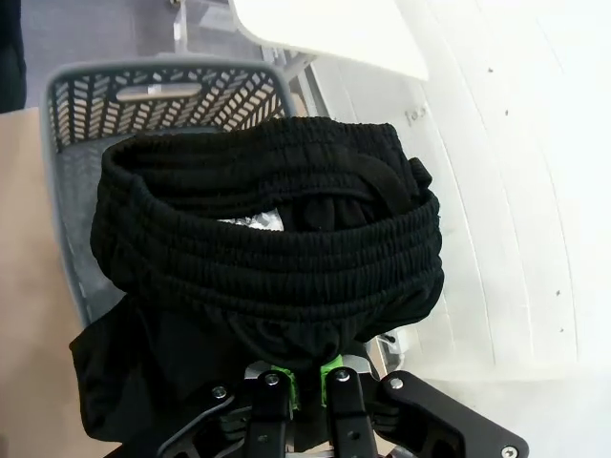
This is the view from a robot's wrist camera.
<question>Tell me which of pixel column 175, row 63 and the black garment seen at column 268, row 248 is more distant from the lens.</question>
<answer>pixel column 175, row 63</answer>
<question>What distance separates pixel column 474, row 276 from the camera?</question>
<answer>approximately 136.7 centimetres</answer>
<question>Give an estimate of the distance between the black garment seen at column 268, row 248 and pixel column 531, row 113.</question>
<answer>approximately 133.3 centimetres</answer>
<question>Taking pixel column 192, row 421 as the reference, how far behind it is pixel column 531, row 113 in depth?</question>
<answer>approximately 94.8 centimetres</answer>
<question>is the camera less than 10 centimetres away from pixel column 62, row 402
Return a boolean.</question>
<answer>false</answer>
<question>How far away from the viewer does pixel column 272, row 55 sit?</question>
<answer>approximately 154.6 centimetres</answer>
